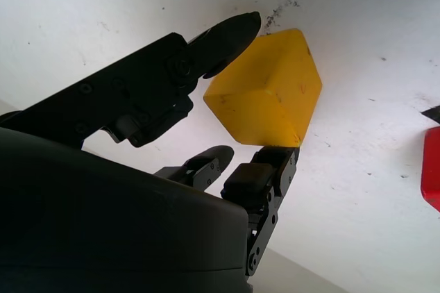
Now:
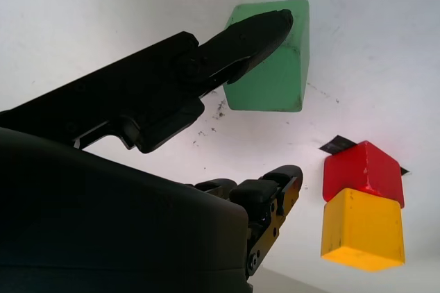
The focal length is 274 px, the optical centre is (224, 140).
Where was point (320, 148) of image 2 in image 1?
[424, 113]
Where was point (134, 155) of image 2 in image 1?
hidden
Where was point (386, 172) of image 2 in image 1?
out of view
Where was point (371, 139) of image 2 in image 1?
out of view
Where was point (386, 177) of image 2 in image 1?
out of view
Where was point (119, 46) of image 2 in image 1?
out of view
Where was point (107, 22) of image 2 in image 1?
out of view
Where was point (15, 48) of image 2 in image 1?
out of view
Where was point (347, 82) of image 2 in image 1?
out of view
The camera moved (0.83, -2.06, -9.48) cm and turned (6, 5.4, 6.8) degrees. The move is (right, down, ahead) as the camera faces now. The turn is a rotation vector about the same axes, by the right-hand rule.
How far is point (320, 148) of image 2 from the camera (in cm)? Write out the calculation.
Same point in image 1: (424, 113)
Lens distortion: small
Corrected for the turn = (424, 113) rotated by (-6, -5.4, -6.8) degrees = (383, 122)
Parallax in x = 383 − 320 = 63 px
Pixels from centre = 383 − 224 = 159 px
Depth = (focal length × move right − pixels from centre × move ahead) / parallax = (274 × 0.83 − 159 × (-9.48)) / 63 = (227.42 − (-1507.32)) / 63 = 1734.74 / 63 = 27.5 cm
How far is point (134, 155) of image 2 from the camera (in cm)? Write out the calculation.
Same point in image 1: hidden, so can't triangulate
Depth by eye ≈ 39.8 cm
